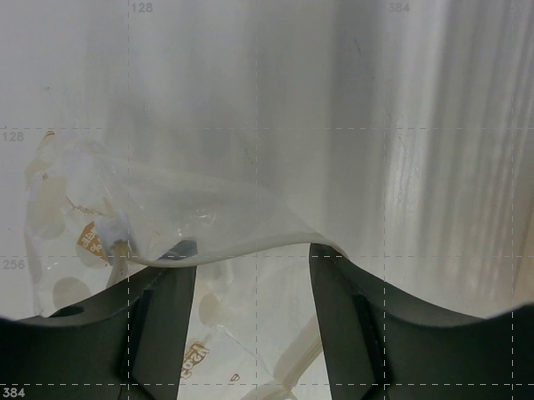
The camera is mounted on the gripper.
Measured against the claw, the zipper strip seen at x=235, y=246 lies left.
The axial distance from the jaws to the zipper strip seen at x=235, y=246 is 2.9cm.
